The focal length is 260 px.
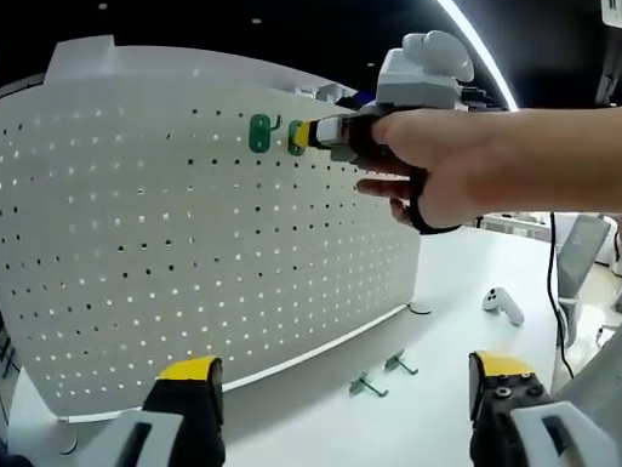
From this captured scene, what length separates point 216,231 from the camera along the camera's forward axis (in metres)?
0.259

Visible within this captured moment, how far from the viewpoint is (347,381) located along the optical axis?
315 mm

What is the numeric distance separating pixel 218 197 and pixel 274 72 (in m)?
3.106

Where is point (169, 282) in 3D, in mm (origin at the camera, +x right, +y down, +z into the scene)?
(-149, 48, 234)

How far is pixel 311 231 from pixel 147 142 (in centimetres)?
22.6

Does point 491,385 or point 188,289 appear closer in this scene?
point 491,385

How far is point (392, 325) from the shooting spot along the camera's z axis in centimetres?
45.8

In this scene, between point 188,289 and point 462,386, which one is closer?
point 188,289

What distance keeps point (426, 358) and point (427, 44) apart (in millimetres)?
417

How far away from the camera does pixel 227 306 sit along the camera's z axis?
0.915ft

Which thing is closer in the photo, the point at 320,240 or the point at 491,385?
the point at 491,385

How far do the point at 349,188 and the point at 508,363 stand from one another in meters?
0.317

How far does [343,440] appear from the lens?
0.696 ft

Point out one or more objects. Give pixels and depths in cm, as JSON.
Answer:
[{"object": "counter", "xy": [317, 454], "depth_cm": 19.6}]

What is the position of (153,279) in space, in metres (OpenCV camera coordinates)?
(-0.162, 0.045, 0.223)

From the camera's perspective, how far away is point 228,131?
0.803ft

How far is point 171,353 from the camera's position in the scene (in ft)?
0.788

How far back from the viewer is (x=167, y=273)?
23.2 cm
